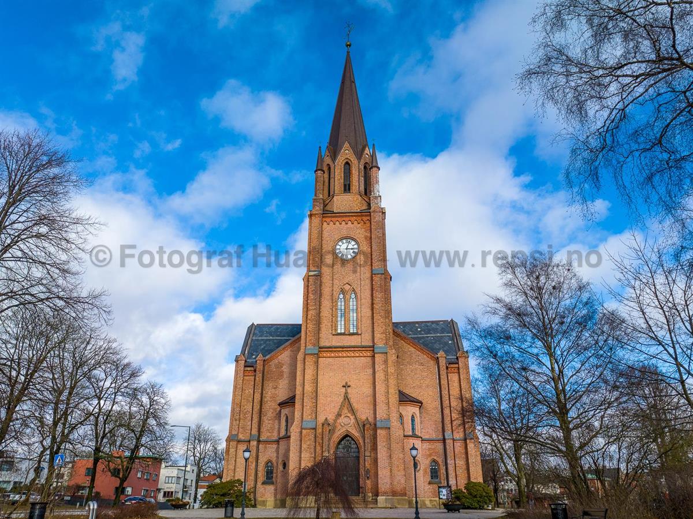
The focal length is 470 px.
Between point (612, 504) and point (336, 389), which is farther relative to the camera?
point (336, 389)

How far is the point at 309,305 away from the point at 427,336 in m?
13.0

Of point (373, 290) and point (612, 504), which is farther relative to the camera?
point (373, 290)

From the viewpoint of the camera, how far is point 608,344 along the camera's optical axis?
12789 millimetres

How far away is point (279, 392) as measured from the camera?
35.4m

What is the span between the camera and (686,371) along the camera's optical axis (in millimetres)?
9523

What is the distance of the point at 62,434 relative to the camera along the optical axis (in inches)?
996

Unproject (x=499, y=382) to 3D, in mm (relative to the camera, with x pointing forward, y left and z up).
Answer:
(21453, -7021, -5632)

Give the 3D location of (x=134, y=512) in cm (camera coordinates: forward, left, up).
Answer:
(2109, 955, -1139)

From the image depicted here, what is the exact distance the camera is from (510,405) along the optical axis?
18797 mm

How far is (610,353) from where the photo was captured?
11820 mm

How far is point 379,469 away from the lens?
92.4 ft

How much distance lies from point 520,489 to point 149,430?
27428mm

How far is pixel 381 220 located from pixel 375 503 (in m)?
19.1

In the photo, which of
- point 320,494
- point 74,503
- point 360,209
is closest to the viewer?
point 320,494

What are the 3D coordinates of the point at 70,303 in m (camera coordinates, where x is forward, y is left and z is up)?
(13.06, 7.69, -1.22)

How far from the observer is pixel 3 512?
13.6 metres

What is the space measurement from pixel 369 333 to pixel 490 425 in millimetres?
14798

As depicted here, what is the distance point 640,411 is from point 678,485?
118 inches

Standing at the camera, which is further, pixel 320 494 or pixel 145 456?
pixel 145 456

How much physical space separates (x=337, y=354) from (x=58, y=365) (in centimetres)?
1894

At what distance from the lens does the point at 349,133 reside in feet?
132

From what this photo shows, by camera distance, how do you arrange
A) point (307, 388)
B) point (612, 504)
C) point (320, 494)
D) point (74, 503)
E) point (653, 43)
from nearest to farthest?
point (653, 43)
point (612, 504)
point (320, 494)
point (307, 388)
point (74, 503)
